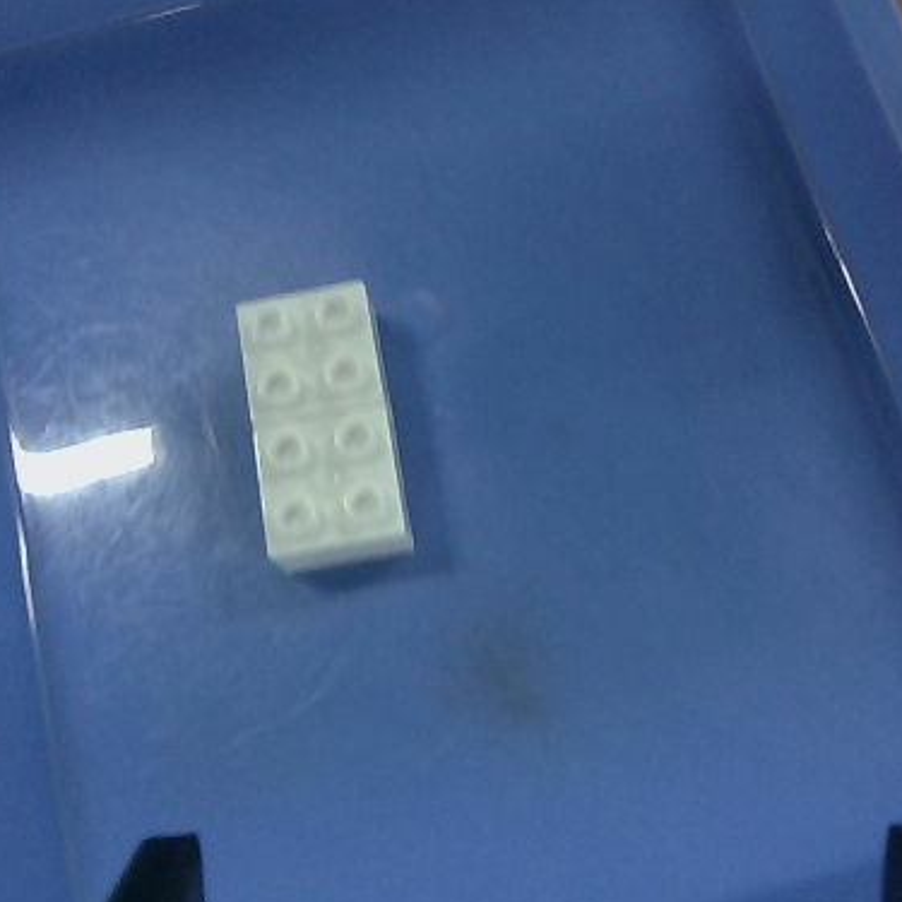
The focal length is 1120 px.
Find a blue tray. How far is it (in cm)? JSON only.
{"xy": [778, 576], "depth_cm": 26.2}
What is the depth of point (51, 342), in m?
0.295
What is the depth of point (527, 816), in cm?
25.1
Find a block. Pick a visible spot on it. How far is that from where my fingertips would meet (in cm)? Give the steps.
Where the fingertips would meet: pixel (536, 857), depth ≈ 16.0 cm
Block: pixel (318, 405), depth ≈ 26.2 cm
Forward = object depth − fingertip depth = 26.2 − 16.0 = 10.2 cm
Right of the fingertips ≈ -4.4 cm
Down from the fingertips ≈ -6.9 cm
Straight-line distance = √(forward² + right² + down²) = √(10.2² + (-4.4)² + (-6.9)²) = 13.1 cm
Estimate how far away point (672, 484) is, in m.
0.270
